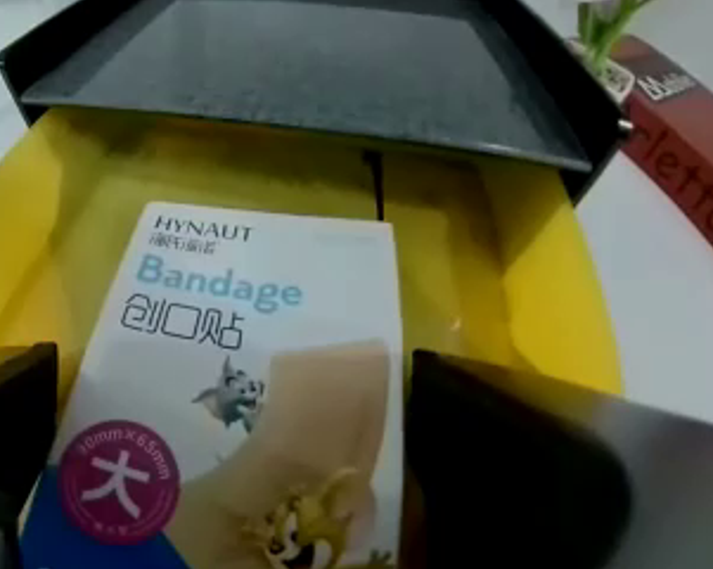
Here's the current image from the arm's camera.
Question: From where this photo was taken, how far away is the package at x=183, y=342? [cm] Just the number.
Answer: 9.4

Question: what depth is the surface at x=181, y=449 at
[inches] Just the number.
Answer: 3.2

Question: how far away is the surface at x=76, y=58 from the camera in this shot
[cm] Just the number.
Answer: 9.1

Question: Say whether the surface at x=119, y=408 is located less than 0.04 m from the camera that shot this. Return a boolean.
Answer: false

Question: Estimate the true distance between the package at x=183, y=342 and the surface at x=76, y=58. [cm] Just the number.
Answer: 12.1

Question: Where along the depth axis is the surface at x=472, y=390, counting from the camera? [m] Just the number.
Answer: 0.079

